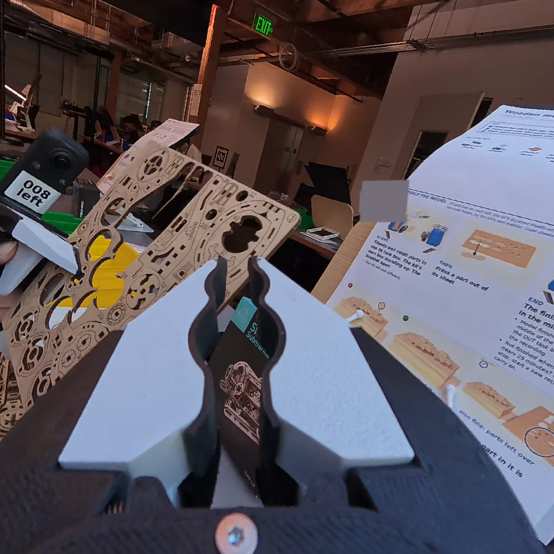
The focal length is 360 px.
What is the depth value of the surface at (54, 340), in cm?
About 21 cm from the camera.
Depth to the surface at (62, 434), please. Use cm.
It's about 6 cm away.
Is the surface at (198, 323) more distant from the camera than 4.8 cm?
Yep
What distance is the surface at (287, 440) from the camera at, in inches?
The depth is 3 in.
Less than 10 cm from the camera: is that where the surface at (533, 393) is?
Nope
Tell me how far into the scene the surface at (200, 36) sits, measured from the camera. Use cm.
I'd estimate 503 cm.
